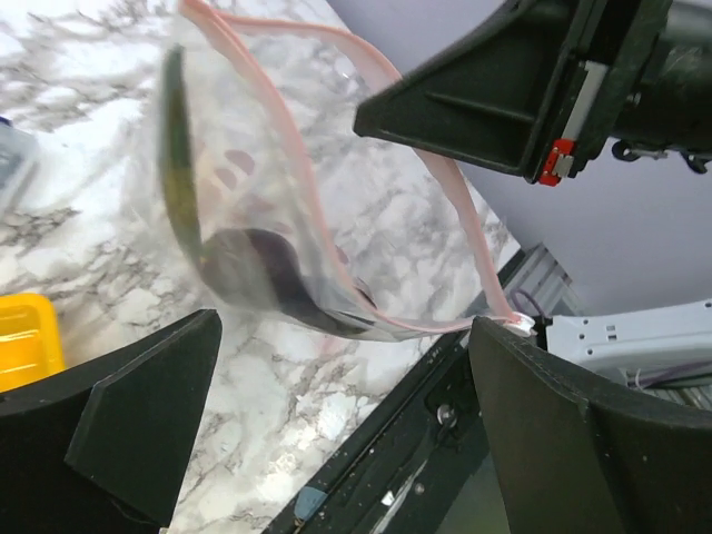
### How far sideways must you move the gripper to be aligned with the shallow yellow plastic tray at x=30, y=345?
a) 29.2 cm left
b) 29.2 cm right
a

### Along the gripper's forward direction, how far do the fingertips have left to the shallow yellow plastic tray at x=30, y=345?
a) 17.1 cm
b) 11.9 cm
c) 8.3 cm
b

